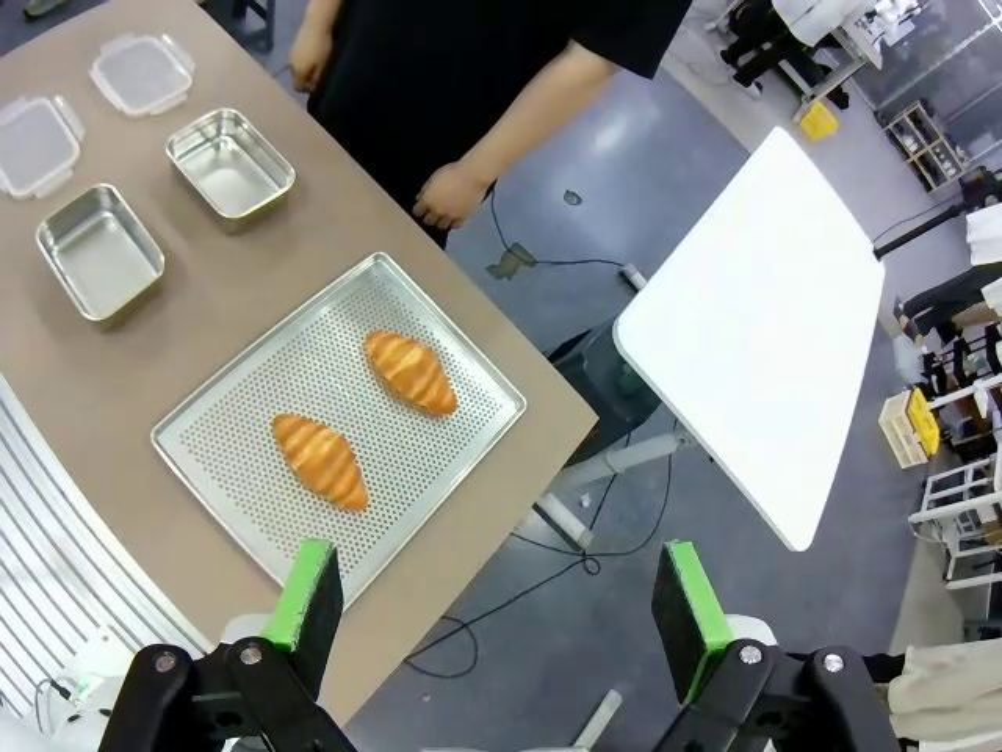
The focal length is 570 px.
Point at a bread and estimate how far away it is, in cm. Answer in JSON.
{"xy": [318, 453], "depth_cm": 61.8}
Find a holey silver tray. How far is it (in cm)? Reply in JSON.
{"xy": [307, 368], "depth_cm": 68.8}
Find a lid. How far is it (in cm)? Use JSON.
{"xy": [141, 74], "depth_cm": 69.0}
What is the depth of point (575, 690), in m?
1.597
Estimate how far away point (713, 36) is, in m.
3.617
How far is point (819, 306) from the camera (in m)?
1.256
